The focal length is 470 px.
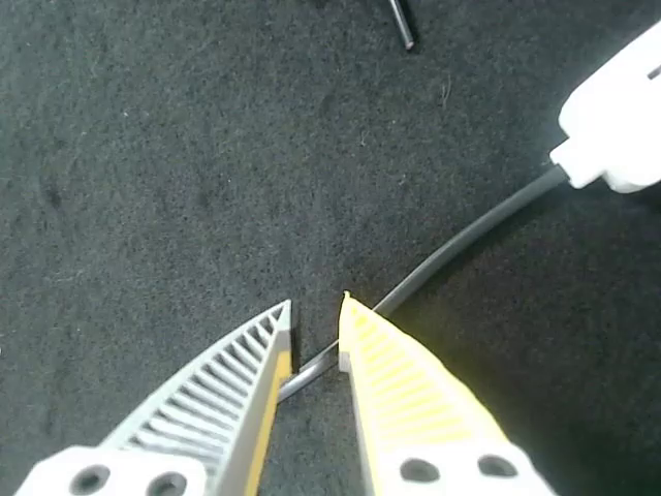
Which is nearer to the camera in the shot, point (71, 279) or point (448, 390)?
point (448, 390)

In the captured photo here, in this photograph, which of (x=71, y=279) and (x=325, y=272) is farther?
(x=71, y=279)

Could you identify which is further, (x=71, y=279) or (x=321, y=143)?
(x=71, y=279)

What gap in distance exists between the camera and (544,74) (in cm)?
12.7

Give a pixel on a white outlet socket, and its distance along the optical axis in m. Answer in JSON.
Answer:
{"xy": [620, 124], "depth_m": 0.103}

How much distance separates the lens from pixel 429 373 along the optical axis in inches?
3.68

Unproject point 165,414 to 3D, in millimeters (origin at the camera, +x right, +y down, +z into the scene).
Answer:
(-28, 32, 86)

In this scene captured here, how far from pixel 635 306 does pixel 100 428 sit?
16.9 cm

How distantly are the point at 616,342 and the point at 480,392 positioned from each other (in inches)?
1.41

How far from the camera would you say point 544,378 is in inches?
4.85

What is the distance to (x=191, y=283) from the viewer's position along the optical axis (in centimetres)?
15.6

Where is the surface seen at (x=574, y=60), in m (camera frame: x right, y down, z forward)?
(0.068, -0.048, 0.125)

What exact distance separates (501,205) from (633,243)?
0.108 feet

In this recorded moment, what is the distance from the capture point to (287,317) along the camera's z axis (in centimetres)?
11.8

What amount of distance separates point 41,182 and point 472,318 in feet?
0.52

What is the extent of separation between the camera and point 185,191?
159 millimetres

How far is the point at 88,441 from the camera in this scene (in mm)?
165

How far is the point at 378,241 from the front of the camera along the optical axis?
138mm
